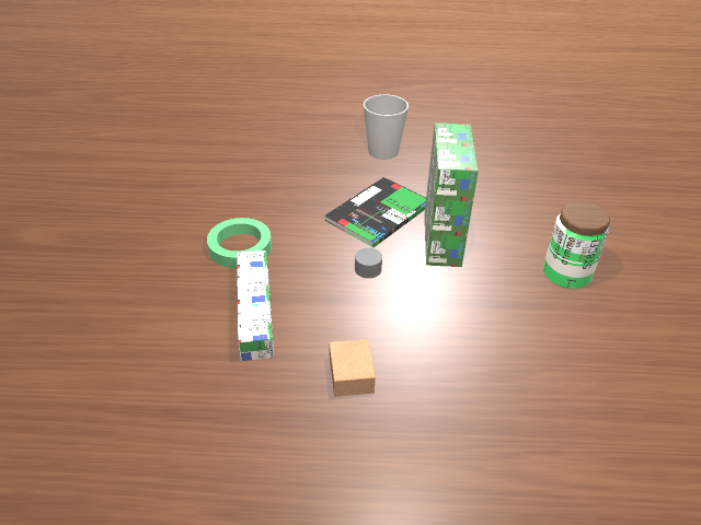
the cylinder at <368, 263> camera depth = 40.6 inches
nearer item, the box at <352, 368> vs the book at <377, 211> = the box
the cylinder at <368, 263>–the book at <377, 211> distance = 6.6 inches
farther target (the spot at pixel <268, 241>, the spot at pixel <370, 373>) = the spot at pixel <268, 241>
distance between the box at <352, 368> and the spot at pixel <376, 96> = 26.1 inches
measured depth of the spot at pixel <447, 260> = 41.8 inches
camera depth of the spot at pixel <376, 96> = 51.5 inches
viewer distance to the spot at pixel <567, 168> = 51.4 inches
